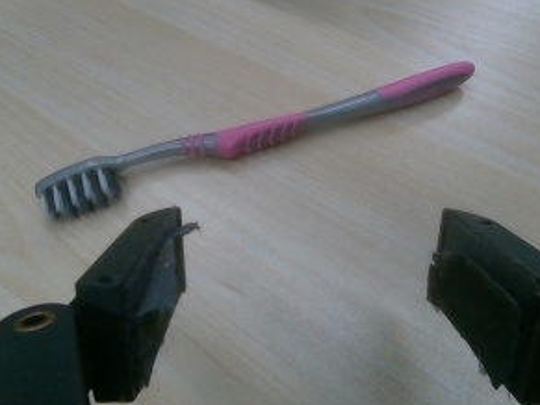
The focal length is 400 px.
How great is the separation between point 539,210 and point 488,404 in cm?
7.0

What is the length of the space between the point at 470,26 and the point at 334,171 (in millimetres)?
113

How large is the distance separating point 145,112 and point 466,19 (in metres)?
0.164

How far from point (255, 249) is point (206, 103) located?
0.250 ft

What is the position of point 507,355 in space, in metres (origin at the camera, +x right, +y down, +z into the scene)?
(0.042, 0.027, 0.070)

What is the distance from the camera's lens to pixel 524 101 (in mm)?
170

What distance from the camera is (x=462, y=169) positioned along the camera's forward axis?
6.03 inches

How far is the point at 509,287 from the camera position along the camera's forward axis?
0.070 metres

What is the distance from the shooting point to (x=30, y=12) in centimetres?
22.8

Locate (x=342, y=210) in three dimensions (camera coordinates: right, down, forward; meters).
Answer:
(0.026, 0.003, 0.147)

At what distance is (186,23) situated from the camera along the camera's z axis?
21.3 centimetres

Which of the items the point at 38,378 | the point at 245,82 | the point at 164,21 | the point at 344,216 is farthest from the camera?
the point at 164,21

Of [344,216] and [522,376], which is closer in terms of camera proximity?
[522,376]

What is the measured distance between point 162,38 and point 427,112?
0.136m

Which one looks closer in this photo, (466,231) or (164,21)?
(466,231)

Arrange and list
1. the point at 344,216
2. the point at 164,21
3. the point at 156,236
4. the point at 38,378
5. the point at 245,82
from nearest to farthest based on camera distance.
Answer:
the point at 38,378
the point at 156,236
the point at 344,216
the point at 245,82
the point at 164,21

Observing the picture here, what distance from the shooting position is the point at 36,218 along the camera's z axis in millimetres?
154

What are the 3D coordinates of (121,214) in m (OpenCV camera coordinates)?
(-0.056, 0.005, 0.152)

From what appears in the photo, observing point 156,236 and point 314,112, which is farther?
point 314,112

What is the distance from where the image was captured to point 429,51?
0.191 meters

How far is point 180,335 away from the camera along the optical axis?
12.7 cm

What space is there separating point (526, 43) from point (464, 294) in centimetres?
16.3

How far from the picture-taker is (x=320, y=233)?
0.469 ft
